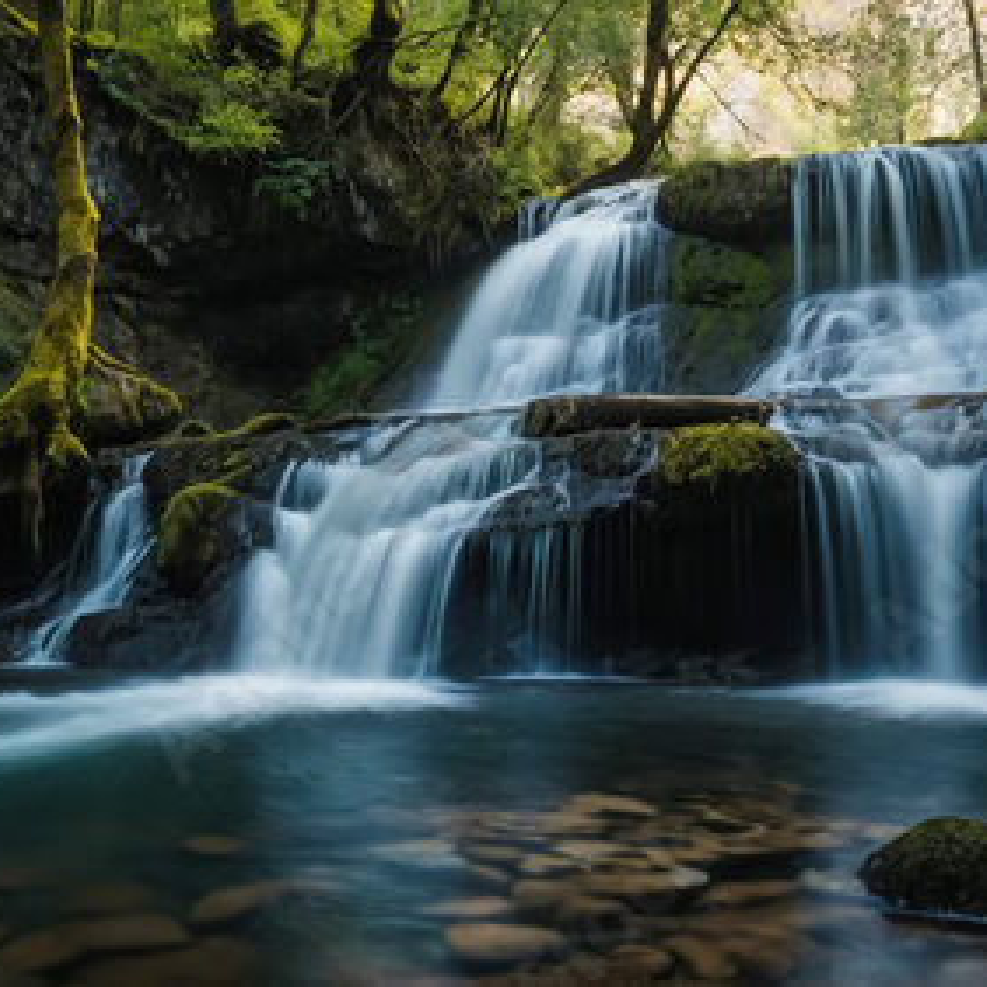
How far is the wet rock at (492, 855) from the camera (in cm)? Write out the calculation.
Edge pixels: (460, 850), (524, 854)
Actual size ≈ 17.6 cm
Size in pixels = √((524 - 460)² + (854 - 850)²) = 64 px
Focal length ≈ 950 px
Depth = focal length × actual size / size in pixels = 950 × 17.6 / 64 = 261.2 cm
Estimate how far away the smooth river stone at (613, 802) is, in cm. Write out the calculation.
Edge pixels: (568, 805), (658, 810)
Actual size ≈ 29.8 cm
Size in pixels = √((658 - 568)² + (810 - 805)²) = 90 px
Depth = focal length × actual size / size in pixels = 950 × 29.8 / 90 = 314.6 cm
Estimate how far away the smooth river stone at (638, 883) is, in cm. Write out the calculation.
Edge pixels: (585, 886), (709, 877)
Actual size ≈ 30.4 cm
Size in pixels = √((709 - 585)² + (886 - 877)²) = 124 px
Depth = focal length × actual size / size in pixels = 950 × 30.4 / 124 = 232.9 cm
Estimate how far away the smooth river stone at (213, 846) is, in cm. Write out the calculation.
Edge pixels: (182, 844), (244, 844)
Actual size ≈ 18.1 cm
Size in pixels = 244 - 182 = 62 px
Depth = focal length × actual size / size in pixels = 950 × 18.1 / 62 = 277.3 cm
